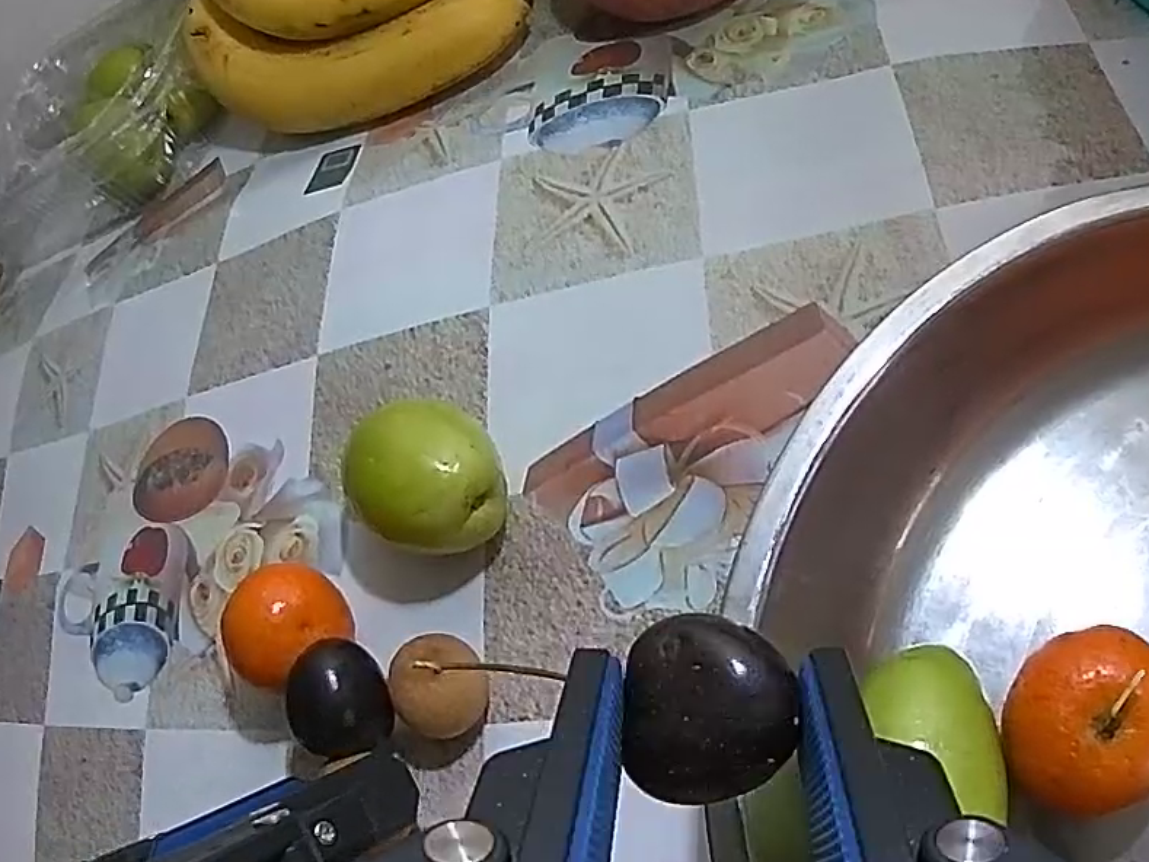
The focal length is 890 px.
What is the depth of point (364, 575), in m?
0.241
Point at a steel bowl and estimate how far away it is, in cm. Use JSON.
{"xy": [1095, 421], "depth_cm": 19.7}
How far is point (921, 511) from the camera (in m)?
0.196
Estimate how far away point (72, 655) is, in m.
0.266
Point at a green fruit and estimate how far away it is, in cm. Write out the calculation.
Position in the image: (424, 479)
Endpoints: (424, 399), (424, 551)
Apparent size = 551 - 399 = 152 px
True size ~ 3.8 cm
Depth = focal length * true size / apparent size = 890 * 3.8 / 152 = 22.2 cm
